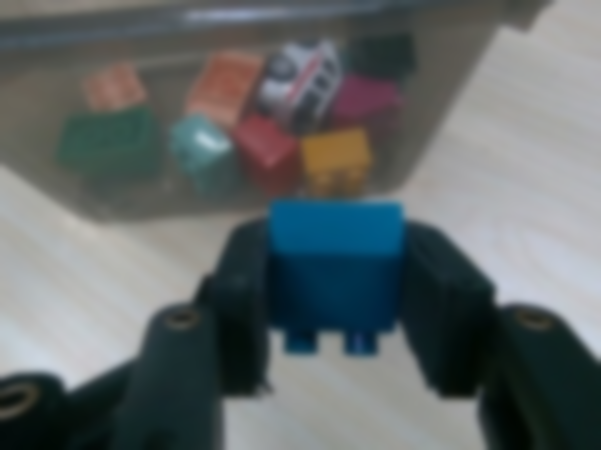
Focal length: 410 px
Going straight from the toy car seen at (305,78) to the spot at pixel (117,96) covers 0.062 metres.
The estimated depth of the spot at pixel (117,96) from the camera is 0.132 metres.
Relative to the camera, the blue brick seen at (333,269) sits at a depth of 0.094 metres.
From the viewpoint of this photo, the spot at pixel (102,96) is 0.132 metres away.
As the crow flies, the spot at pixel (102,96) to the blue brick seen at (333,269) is 0.096 metres.
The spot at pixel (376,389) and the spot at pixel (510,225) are 0.112 metres apart.
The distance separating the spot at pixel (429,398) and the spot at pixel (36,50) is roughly 0.189 metres.
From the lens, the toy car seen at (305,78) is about 0.135 metres away.
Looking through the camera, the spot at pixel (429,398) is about 0.179 metres away.
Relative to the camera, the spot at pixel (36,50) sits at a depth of 0.102 metres.
